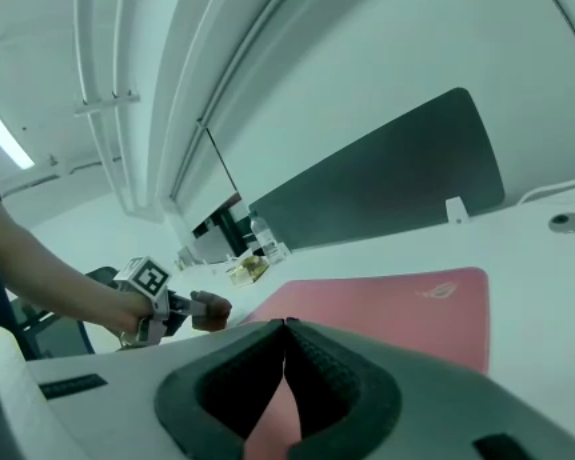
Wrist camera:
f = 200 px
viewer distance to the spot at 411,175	0.385 meters.
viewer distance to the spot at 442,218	0.379 meters.
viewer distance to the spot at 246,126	1.099 meters.
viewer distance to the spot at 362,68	0.558 meters.
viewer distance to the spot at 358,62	0.553 meters.
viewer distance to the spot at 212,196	1.824 meters.
